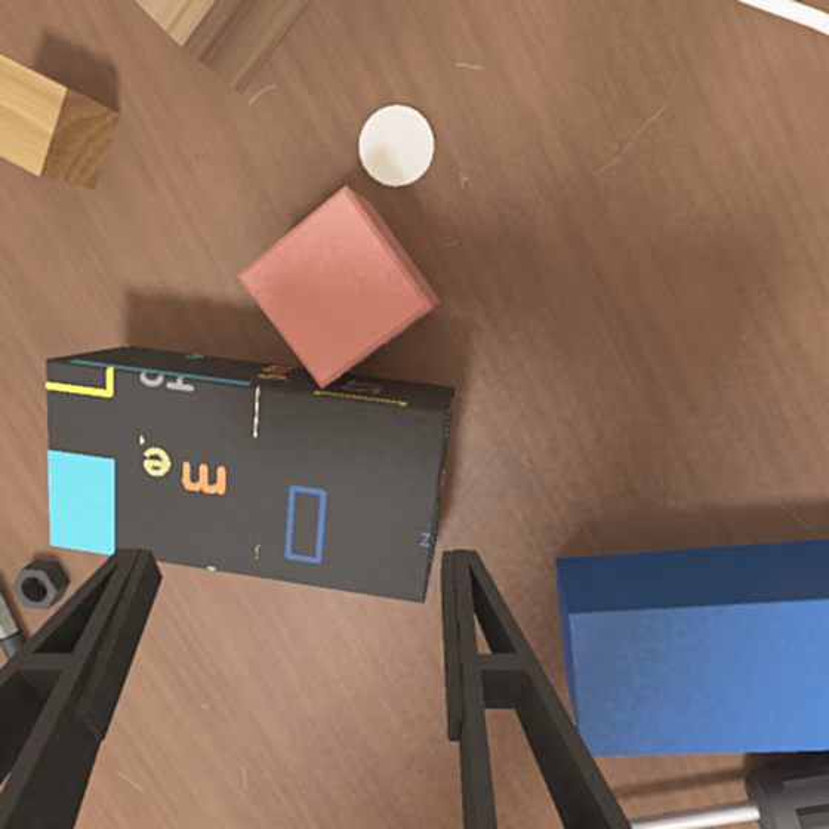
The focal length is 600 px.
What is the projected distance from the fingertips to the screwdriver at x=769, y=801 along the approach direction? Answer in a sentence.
Along where the gripper points, the separation between its tips and the screwdriver at x=769, y=801 is 0.2 inches.
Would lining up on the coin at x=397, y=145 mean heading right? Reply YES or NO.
YES
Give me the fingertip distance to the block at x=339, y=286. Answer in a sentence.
Measured at the fingertips, my distance to the block at x=339, y=286 is 3.3 inches.
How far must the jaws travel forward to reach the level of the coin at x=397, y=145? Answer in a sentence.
The along-axis distance from the fingertips to the coin at x=397, y=145 works out to 5.4 inches.
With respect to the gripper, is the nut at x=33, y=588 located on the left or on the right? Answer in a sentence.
To reach the nut at x=33, y=588, the hand has to go left.
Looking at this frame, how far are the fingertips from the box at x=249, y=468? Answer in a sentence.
The box at x=249, y=468 sits 3.0 inches from the gripper's fingertips.
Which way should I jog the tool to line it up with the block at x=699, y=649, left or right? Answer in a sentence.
To line up with the block at x=699, y=649, the gripper must shift right.
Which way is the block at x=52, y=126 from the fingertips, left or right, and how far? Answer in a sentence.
To line the gripper up with the block at x=52, y=126, it needs to move 3.3 inches left.
